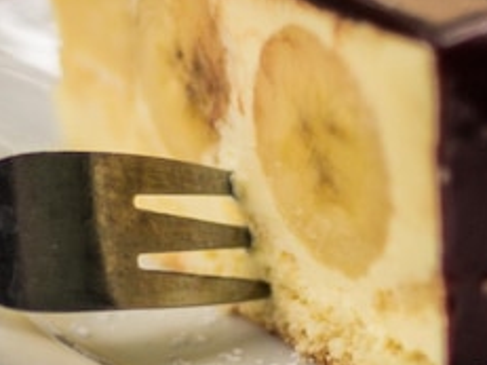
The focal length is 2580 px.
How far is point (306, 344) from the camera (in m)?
0.36
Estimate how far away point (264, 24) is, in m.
0.35
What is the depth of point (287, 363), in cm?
35.3
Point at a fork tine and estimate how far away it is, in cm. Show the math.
Pixel: (182, 287)
Edge pixels: (112, 285), (270, 292)
Apparent span = √((270 - 112)² + (292 - 285)²) = 158 px
Physical span ≈ 2.1 cm
Distance from the camera = focal length × physical span / apparent span = 2580 × 2.1 / 158 = 34.3 cm
